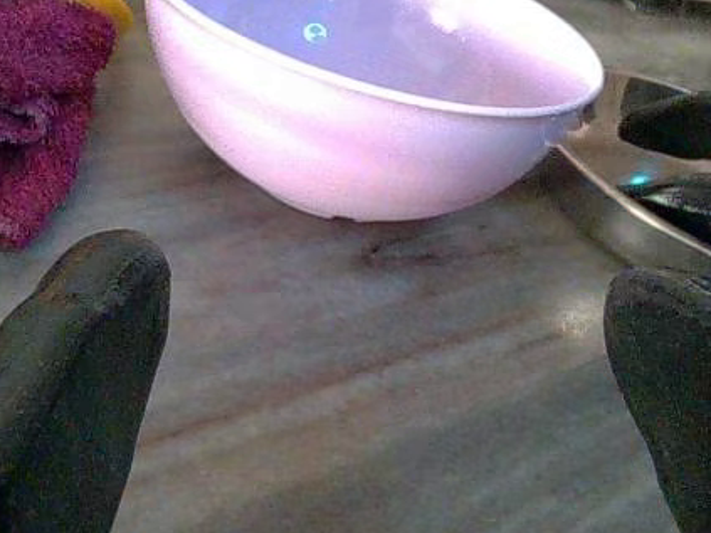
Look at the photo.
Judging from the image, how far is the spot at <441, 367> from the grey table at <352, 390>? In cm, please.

Approx. 2.7 cm

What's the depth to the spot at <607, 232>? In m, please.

Approx. 0.233 m

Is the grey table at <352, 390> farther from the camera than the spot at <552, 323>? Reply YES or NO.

NO

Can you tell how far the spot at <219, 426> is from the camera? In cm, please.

Approx. 14.8 cm

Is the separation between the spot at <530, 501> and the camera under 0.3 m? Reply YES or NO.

YES

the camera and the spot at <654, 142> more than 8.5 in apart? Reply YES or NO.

YES

